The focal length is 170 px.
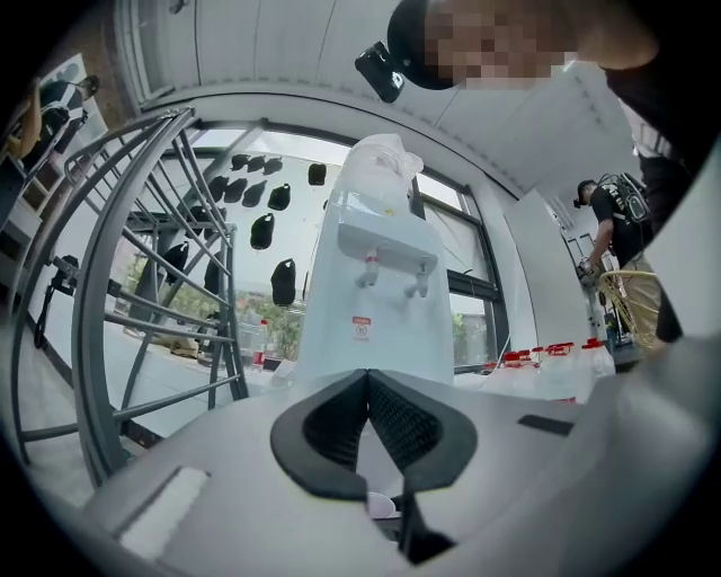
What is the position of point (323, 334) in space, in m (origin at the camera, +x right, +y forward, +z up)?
(-0.057, 0.250, -0.072)

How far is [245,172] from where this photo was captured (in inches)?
39.18

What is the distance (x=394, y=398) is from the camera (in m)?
0.077

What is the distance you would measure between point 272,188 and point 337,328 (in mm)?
1232

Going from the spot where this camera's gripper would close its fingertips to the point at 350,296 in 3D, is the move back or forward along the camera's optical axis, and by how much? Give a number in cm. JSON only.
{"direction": "forward", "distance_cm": 18.3}

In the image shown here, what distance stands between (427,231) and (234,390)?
664 millimetres

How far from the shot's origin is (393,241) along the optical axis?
1.098ft

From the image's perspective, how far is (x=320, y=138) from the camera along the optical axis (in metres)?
1.376

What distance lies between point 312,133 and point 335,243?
1.913 meters

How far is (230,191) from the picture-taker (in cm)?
91.9

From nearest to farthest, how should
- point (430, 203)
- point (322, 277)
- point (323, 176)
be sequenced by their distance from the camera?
point (322, 277) → point (323, 176) → point (430, 203)

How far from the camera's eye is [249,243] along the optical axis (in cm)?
87.1

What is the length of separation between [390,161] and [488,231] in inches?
62.03

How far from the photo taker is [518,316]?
1.096 meters

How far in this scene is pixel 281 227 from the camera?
37.92 inches

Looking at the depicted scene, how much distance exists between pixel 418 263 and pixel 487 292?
4.340ft

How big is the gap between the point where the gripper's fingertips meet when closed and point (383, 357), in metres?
0.184

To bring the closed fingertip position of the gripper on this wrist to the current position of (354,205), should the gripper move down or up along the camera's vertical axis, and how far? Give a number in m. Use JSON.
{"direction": "up", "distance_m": 0.217}

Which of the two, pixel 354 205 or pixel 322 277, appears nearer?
pixel 322 277

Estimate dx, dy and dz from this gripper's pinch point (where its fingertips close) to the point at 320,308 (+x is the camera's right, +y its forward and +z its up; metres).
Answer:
(-0.066, 0.126, 0.023)

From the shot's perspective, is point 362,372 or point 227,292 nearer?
point 362,372

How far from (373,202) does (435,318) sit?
0.930ft

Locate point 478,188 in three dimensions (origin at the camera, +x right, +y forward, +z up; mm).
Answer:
(1410, 1652, 1191)

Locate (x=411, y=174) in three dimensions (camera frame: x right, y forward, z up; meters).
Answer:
(0.213, 0.630, 0.481)

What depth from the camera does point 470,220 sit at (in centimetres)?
152.9

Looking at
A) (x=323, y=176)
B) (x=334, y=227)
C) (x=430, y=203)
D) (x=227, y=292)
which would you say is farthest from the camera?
(x=430, y=203)

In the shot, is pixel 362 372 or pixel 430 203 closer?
pixel 362 372
